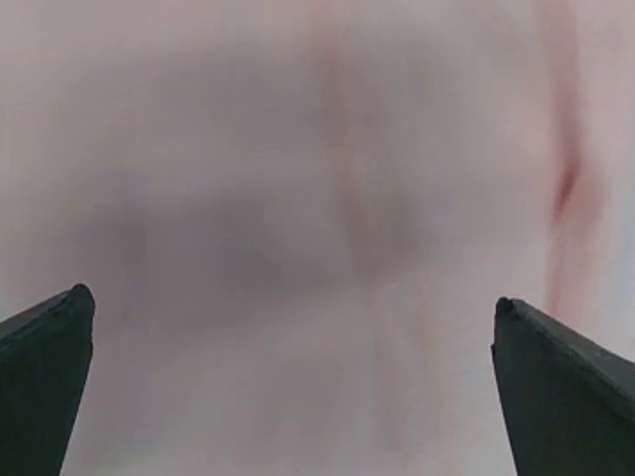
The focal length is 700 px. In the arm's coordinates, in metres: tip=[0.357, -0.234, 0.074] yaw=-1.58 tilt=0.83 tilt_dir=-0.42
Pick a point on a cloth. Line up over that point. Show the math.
Cloth: pixel (314, 75)
Going straight down, the gripper lands at: (213, 259)
Offset right in the image ≈ 0.031 m
Offset up in the image ≈ 0.054 m
Image right, in the arm's axes = (cos(yaw), sin(yaw)) = (cos(-1.58), sin(-1.58)) = (-0.009, -1.000)
Image up, in the arm's axes = (-sin(yaw), cos(yaw)) = (1.000, -0.009)
Move = offset right × image right + offset up × image up = 0.031 × (-0.009, -1.000) + 0.054 × (1.000, -0.009) = (0.054, -0.031) m
New position = tip + move = (0.357, -0.234) + (0.054, -0.031) = (0.411, -0.265) m
Length of the move = √(0.054² + (-0.031)²) = 0.062 m
Lined up already (within 0.02 m)? 0.062 ≥ 0.02, so no
